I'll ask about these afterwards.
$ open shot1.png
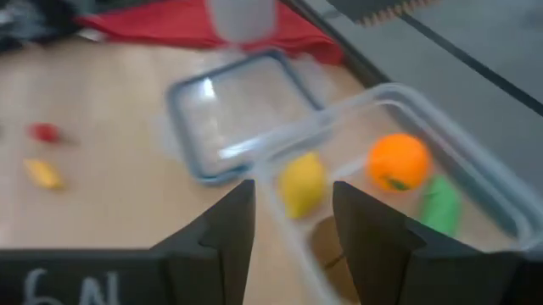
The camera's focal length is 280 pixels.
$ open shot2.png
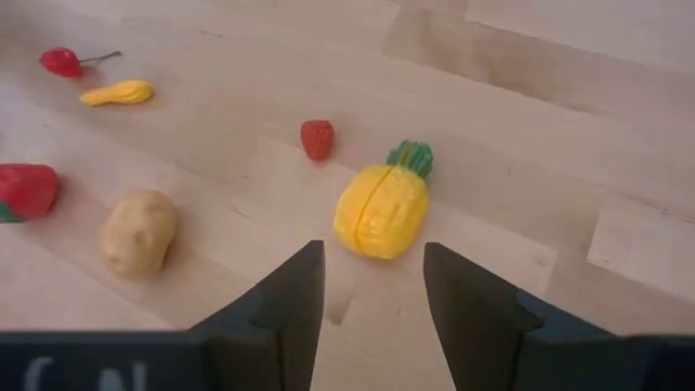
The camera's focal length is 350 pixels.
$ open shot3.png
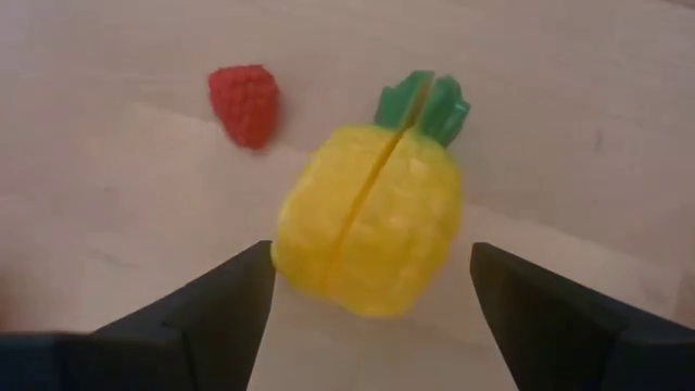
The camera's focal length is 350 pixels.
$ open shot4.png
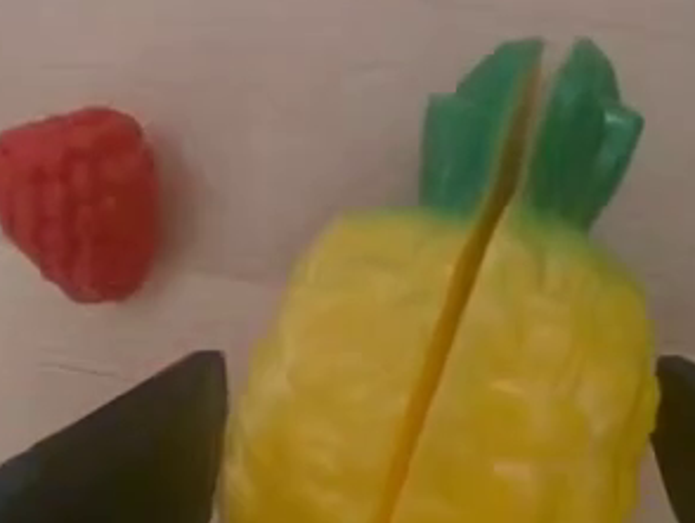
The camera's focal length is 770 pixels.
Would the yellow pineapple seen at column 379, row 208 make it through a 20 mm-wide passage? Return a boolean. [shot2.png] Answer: false
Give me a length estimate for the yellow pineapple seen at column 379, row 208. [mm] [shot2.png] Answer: 69 mm
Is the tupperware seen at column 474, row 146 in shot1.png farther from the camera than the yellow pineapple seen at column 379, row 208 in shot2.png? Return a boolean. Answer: true
